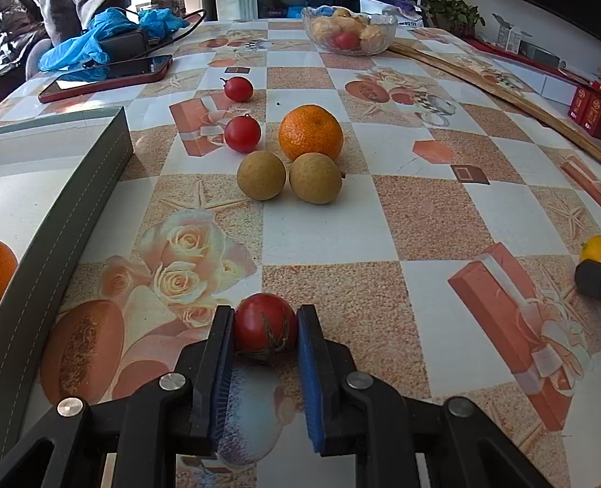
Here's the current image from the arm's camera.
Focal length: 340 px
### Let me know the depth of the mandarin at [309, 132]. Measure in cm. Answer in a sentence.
In camera coordinates, the mandarin at [309, 132] has a depth of 17.5 centimetres.

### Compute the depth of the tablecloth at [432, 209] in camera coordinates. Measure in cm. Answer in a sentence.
The estimated depth of the tablecloth at [432, 209] from the camera is 18.0 centimetres.

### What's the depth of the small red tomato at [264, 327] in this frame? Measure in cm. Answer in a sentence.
Relative to the camera, the small red tomato at [264, 327] sits at a depth of 10.5 centimetres.

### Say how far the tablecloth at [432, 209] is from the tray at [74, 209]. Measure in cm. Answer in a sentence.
The tray at [74, 209] lies at a distance from the tablecloth at [432, 209] of about 18.6 centimetres.

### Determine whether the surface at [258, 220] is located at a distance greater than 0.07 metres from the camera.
yes

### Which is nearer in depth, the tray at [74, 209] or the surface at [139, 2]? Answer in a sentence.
When the tray at [74, 209] and the surface at [139, 2] are compared by distance to the camera, the closer is the tray at [74, 209].

